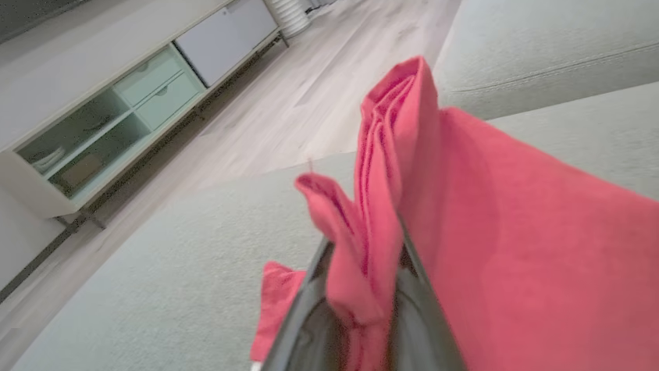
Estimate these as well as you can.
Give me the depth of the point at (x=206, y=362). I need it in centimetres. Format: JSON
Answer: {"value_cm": 26.3}
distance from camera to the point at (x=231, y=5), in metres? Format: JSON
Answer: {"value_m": 2.617}
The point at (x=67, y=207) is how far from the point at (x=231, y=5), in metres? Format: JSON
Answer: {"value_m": 1.610}
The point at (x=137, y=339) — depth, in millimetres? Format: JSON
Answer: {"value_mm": 330}
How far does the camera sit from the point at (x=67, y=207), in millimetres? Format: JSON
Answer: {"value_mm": 1826}
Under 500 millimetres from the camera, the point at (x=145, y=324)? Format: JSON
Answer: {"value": true}
